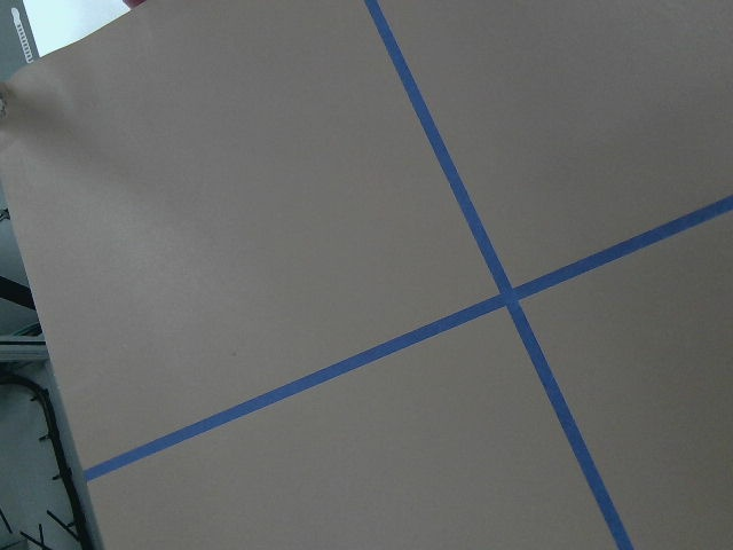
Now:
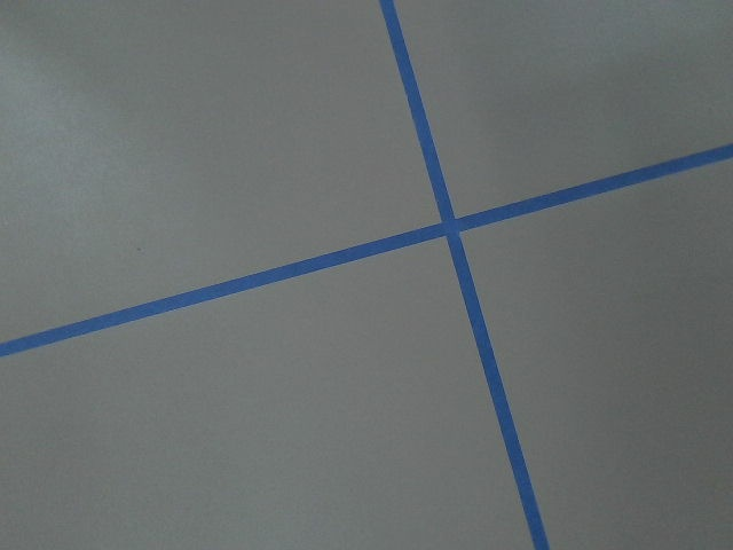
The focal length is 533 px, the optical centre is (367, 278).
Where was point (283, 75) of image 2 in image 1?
[288, 90]
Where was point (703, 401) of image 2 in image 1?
[694, 415]
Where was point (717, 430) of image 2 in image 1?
[706, 443]
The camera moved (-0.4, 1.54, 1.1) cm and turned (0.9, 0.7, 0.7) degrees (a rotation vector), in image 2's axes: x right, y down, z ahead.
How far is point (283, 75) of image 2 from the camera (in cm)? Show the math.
Match in image 1: (288, 90)
Lens distortion: small
Without the rotation = (288, 90) rotated by (-0.9, -0.7, -0.7) degrees = (280, 100)
Disparity in y = 100 - 75 = 25 px
Pixels from centre = 100 - 278 = -178 px
Depth = (focal length · move down - pixels from centre · move ahead) / disparity = (533 · 1.54 - (-178) · 1.1) / 25 = (820.82 - (-195.8)) / 25 = 1016.62 / 25 = 40.7 cm
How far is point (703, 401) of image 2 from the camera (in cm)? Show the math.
Match in image 1: (694, 415)
Lens distortion: small
Without the rotation = (694, 415) rotated by (-0.9, -0.7, -0.7) degrees = (688, 419)
Disparity in y = 419 - 401 = 18 px
Pixels from centre = 419 - 278 = 141 px
Depth = (focal length · move down - pixels from centre · move ahead) / disparity = (533 · 1.54 - 141 · 1.1) / 18 = (820.82 - 155.1) / 18 = 665.72 / 18 = 37.0 cm
